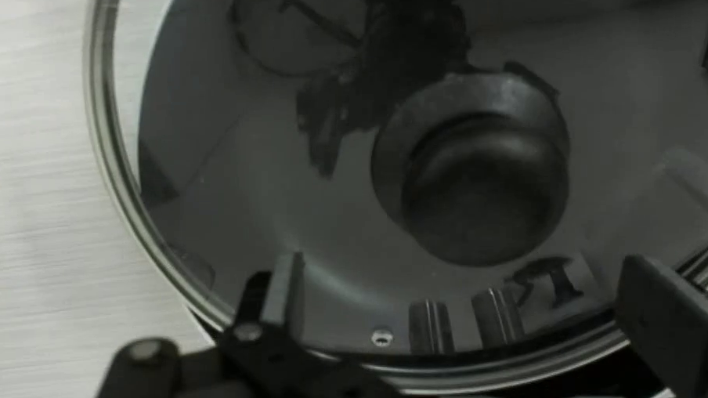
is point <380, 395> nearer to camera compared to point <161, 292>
Yes.

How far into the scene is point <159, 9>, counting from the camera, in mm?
Approx. 199 millimetres.

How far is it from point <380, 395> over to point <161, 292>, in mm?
Approx. 290 millimetres.

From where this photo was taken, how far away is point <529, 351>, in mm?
Approx. 231 millimetres.

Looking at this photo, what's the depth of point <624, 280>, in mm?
Approx. 158 millimetres.

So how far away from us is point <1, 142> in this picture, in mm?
Approx. 328 millimetres.

